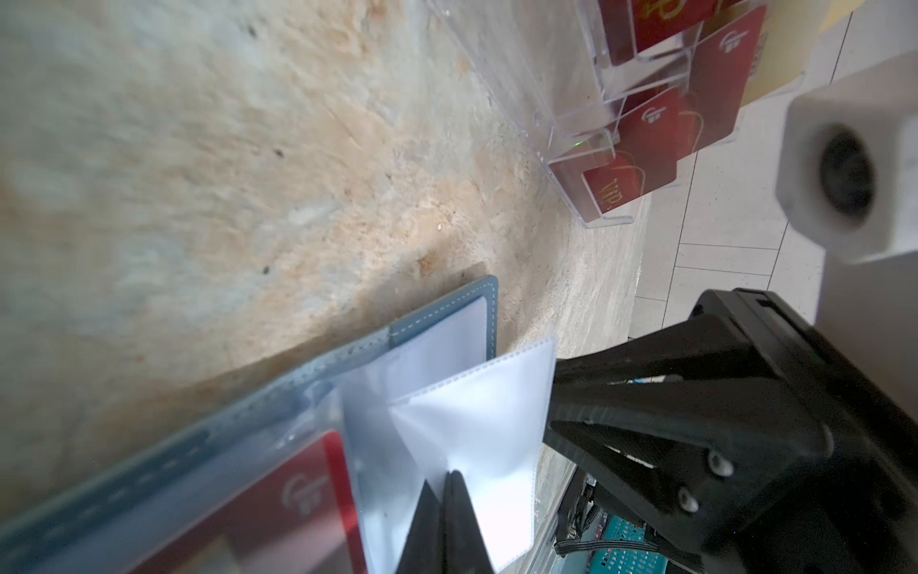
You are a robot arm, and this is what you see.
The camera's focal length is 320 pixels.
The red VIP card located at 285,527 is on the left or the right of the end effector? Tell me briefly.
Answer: To grasp the red VIP card located at 285,527, the jaws have to slide left.
